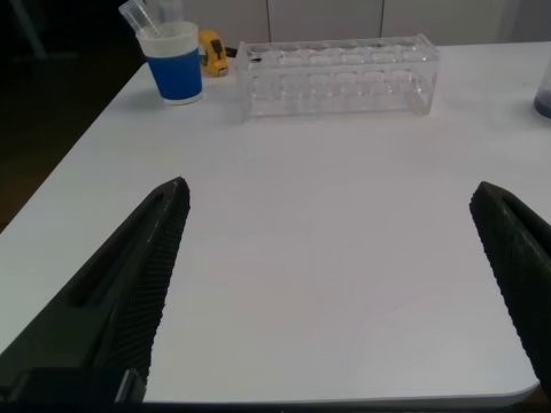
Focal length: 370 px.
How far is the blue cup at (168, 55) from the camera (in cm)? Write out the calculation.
Physical size: about 10.2 cm
Edges: (166, 24), (173, 104)
Size in pixels = sqrt((173 - 166)^2 + (104 - 24)^2) = 80 px
Distance = focal length * physical size / size in pixels = 370 * 10.2 / 80 = 47.2 cm
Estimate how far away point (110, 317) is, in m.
0.071
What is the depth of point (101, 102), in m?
2.236
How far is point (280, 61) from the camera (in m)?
0.448
